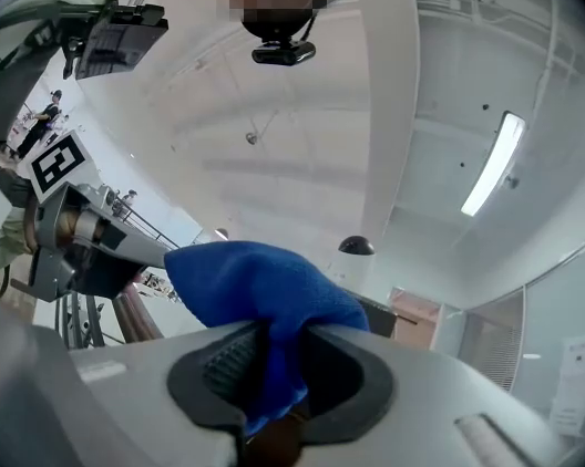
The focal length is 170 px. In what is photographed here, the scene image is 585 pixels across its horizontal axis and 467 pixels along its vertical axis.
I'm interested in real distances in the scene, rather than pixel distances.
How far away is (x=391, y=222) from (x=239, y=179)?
3.669 m

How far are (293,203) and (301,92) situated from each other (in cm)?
235.9

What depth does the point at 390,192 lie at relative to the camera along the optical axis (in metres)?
1.022

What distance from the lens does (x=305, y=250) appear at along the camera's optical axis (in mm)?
5422

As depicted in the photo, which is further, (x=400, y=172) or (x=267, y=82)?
(x=267, y=82)

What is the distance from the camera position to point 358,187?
2845 millimetres

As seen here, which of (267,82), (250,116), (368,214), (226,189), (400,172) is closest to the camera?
(400,172)

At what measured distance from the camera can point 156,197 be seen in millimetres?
4900

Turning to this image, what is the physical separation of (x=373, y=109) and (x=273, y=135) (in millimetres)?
2423

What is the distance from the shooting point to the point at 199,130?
127.03 inches

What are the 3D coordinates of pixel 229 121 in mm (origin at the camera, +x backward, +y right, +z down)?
(-2766, -1186, -2177)

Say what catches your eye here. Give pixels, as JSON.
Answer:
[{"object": "cloth", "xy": [253, 286]}]

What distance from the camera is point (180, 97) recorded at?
261.9cm

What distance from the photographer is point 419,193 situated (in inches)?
95.07

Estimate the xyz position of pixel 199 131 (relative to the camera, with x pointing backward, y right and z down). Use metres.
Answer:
(-3.254, -2.135, -2.411)

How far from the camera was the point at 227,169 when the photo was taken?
157.28 inches

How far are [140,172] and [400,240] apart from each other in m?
7.618

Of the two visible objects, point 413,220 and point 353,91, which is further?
point 413,220
